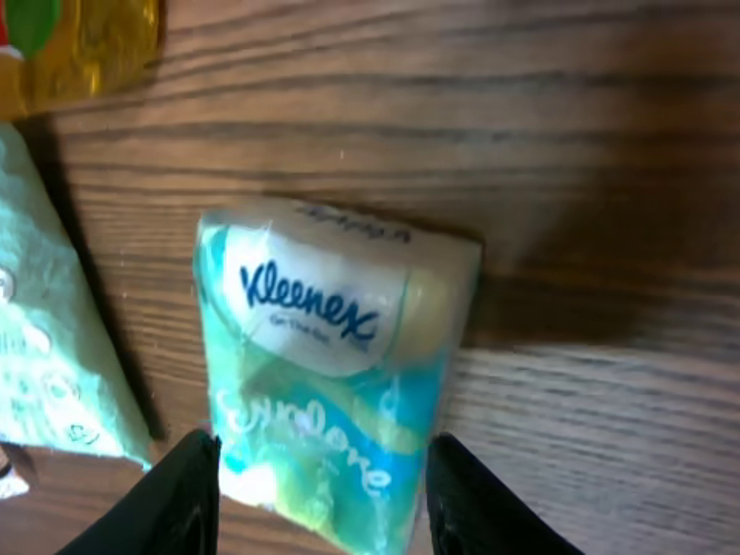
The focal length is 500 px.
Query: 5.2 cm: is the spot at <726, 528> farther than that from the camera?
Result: yes
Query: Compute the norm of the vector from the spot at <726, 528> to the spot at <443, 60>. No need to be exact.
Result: approx. 11 cm
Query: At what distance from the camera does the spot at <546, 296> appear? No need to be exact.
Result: approx. 10 cm
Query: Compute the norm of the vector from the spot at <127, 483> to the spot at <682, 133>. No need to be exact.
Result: approx. 21 cm
